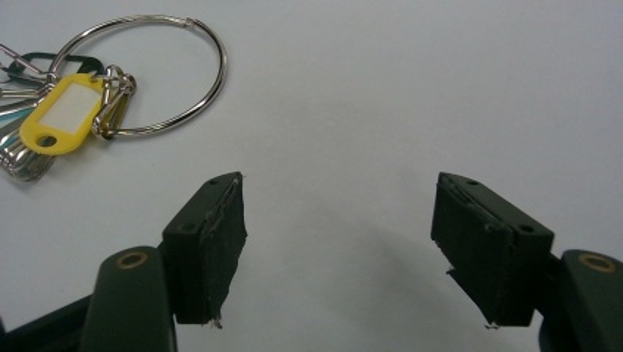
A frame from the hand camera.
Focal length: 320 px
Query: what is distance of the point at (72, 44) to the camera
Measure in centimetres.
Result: 17.3
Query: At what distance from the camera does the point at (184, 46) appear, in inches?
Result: 7.0
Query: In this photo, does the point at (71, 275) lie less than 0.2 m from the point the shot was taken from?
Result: Yes
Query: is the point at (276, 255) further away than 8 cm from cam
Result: Yes
